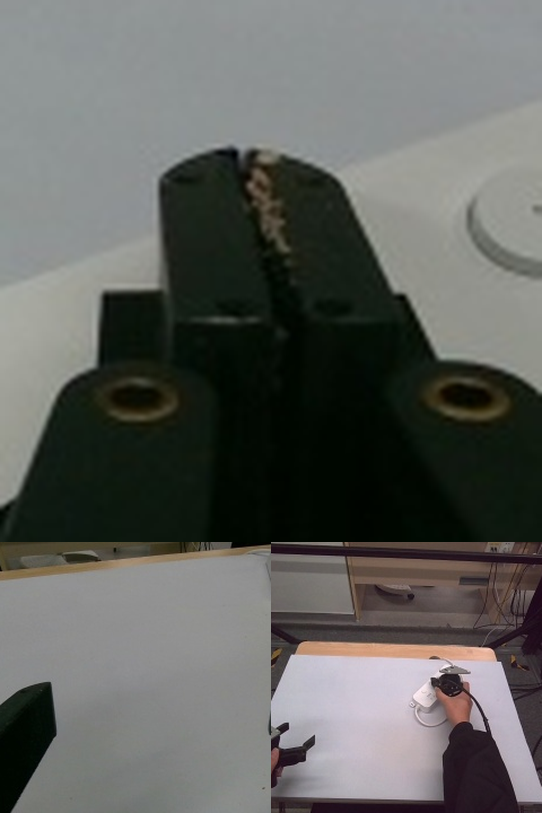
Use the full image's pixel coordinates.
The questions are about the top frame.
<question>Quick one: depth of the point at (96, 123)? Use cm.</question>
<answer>Around 17.3cm.</answer>
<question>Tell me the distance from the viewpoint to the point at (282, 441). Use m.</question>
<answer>Around 0.081m.</answer>
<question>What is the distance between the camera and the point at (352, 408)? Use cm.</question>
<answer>Its depth is about 7.8cm.</answer>
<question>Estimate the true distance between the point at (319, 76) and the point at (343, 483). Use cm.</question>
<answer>About 11.4cm apart.</answer>
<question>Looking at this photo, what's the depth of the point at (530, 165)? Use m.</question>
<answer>It's about 0.125m away.</answer>
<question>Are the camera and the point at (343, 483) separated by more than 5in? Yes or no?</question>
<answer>no</answer>
